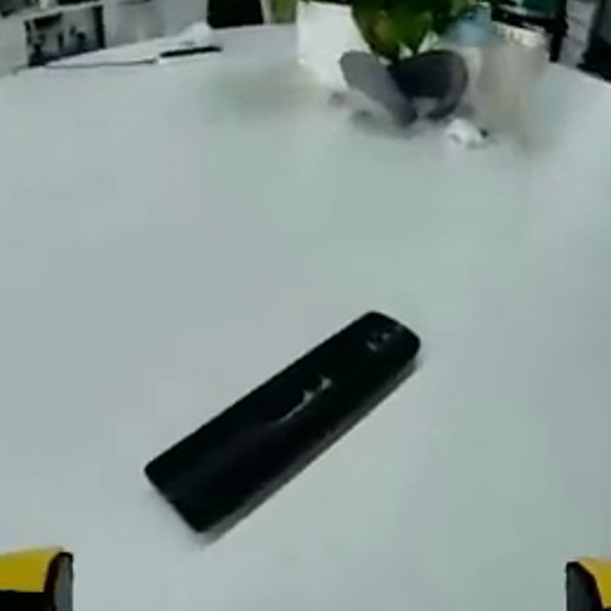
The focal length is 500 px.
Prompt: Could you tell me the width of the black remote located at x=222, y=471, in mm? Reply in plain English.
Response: Approximately 40 millimeters.

